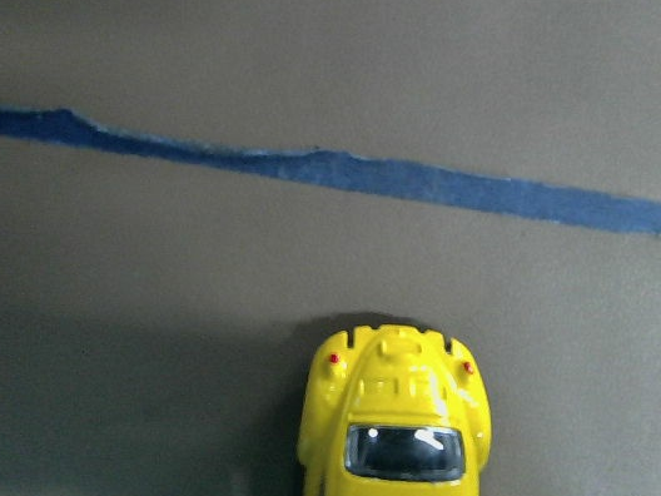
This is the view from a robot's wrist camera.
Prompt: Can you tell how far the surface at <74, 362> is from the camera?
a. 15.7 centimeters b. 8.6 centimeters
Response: a. 15.7 centimeters

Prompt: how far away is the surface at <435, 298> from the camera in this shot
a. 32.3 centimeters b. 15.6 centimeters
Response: b. 15.6 centimeters

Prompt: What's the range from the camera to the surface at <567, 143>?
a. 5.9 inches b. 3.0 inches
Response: a. 5.9 inches

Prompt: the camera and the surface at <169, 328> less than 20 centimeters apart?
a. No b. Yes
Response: b. Yes

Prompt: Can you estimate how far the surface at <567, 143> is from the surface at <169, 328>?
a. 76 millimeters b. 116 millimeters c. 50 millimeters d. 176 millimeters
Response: b. 116 millimeters

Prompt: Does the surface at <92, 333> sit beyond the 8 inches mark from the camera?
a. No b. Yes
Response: a. No

